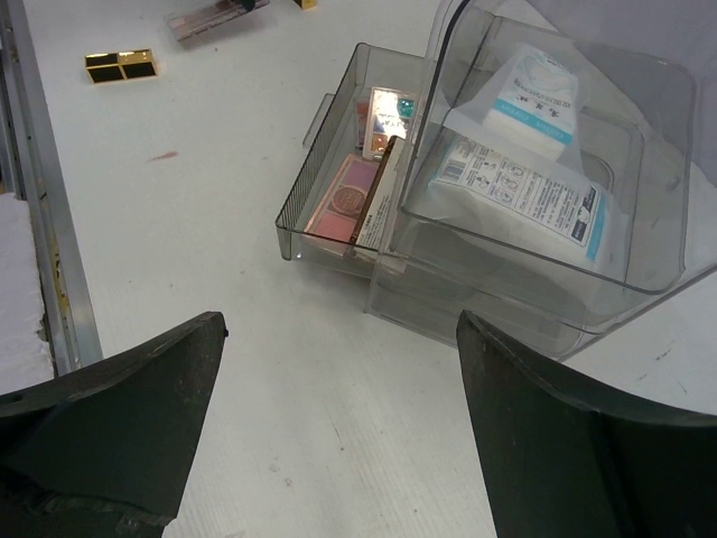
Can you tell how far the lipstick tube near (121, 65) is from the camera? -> 51.1 cm
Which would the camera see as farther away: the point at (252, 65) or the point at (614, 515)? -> The point at (252, 65)
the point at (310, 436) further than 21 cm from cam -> Yes
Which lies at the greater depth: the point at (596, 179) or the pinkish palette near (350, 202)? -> The pinkish palette near (350, 202)
